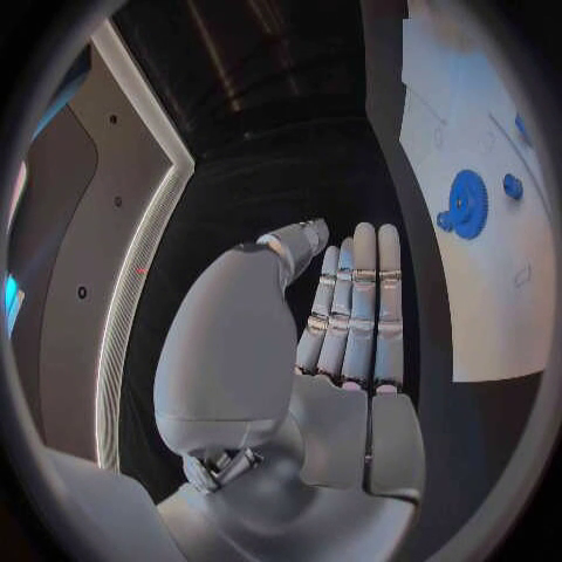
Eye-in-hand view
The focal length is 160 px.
In this image, the depth of the surface at <184, 212> is roughly 47.8 in.
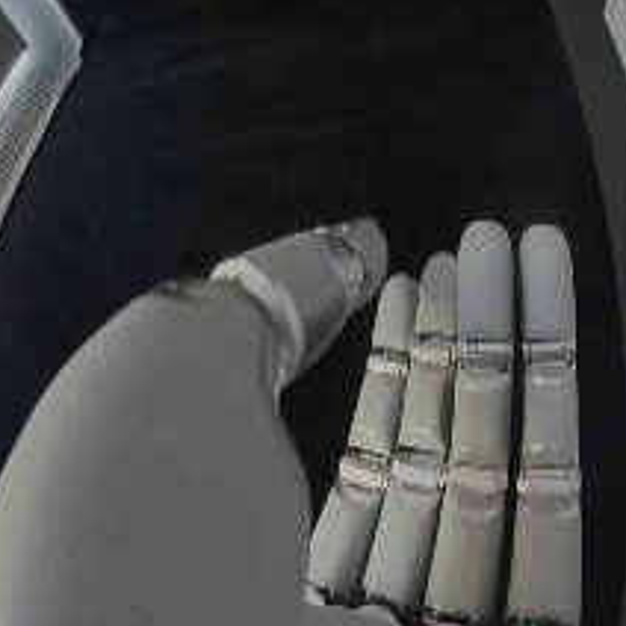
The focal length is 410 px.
In this image, the depth of the surface at <128, 48> is roughly 53.5 in.
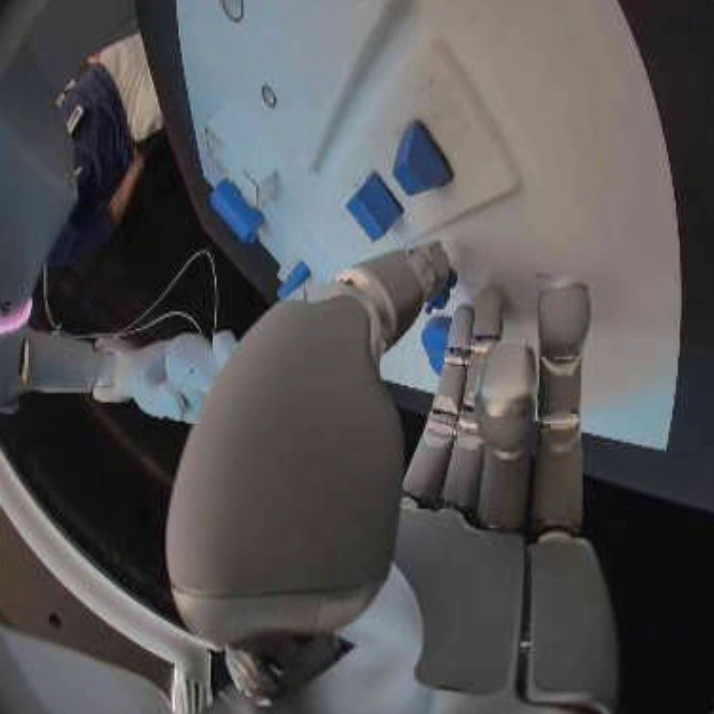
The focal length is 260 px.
In this image, the depth of the surface at <612, 361> is roughly 3.7 in.
